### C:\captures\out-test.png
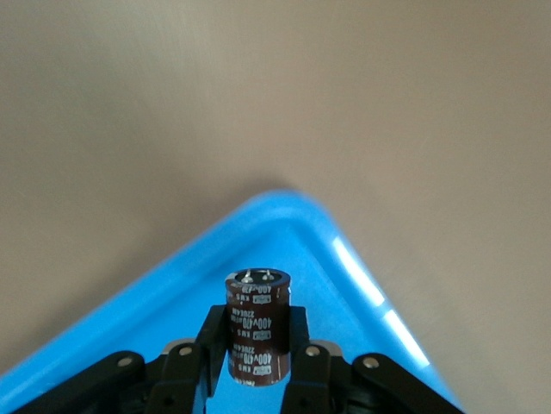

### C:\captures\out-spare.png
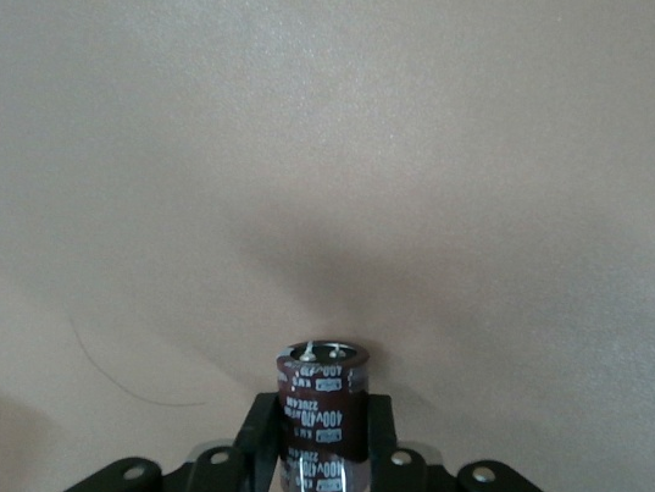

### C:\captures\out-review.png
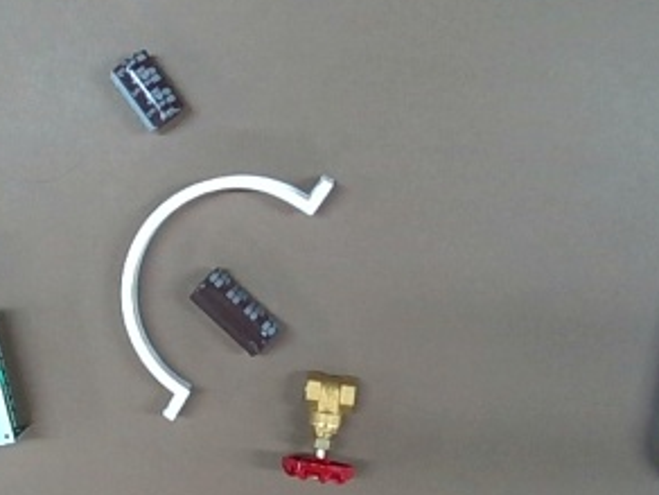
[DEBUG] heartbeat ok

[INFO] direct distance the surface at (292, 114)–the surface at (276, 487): 26.7cm
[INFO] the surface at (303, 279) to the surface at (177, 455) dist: 15.9cm
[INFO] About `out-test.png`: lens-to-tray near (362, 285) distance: 20.6cm
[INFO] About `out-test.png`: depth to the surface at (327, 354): 11.6cm
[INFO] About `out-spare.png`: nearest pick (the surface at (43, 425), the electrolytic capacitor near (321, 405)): the electrolytic capacitor near (321, 405)
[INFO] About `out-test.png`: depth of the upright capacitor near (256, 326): 13.8cm
